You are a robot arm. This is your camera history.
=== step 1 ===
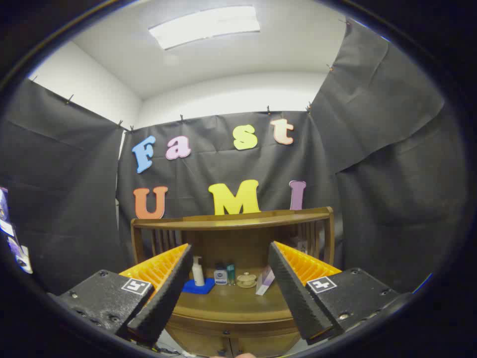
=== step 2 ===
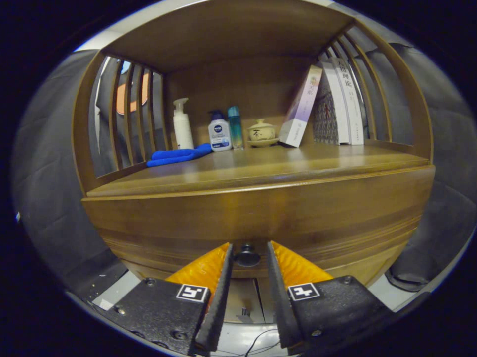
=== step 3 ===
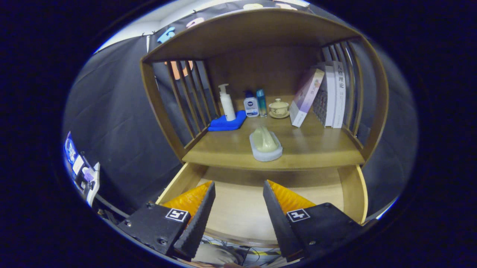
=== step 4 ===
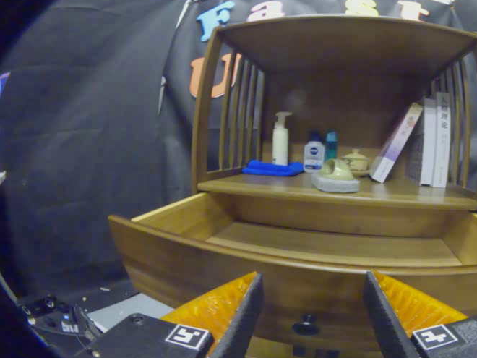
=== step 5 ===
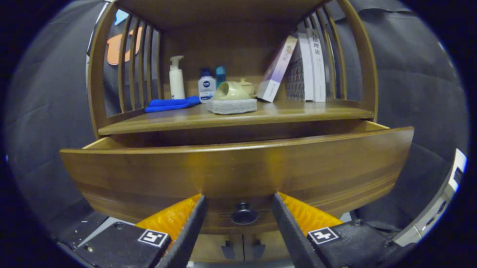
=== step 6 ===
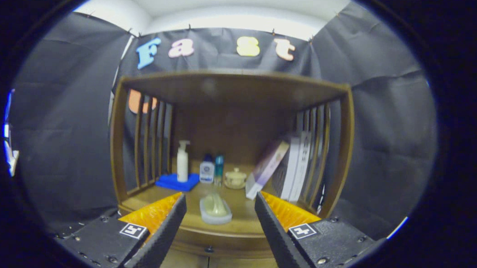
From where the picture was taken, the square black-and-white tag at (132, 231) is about 4.9cm away.
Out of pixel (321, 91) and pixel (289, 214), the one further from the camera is pixel (321, 91).
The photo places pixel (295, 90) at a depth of 31.4cm.
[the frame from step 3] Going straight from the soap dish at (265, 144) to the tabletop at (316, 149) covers 14.1cm.
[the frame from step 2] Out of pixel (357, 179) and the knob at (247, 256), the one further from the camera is the knob at (247, 256).
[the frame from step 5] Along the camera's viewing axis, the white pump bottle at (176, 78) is 45.6cm out.
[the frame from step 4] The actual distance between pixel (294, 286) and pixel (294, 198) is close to 23.1cm.
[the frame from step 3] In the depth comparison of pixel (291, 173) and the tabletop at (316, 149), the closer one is the tabletop at (316, 149).
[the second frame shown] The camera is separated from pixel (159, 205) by 13.7cm.
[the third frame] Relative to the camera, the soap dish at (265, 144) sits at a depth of 27.7cm.
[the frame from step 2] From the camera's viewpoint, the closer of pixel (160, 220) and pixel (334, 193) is pixel (334, 193).
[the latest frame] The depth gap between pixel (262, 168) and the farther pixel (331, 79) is 37.9cm.
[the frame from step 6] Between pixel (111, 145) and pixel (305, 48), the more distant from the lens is pixel (305, 48).
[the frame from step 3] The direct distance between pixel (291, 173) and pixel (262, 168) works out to 14.9cm.
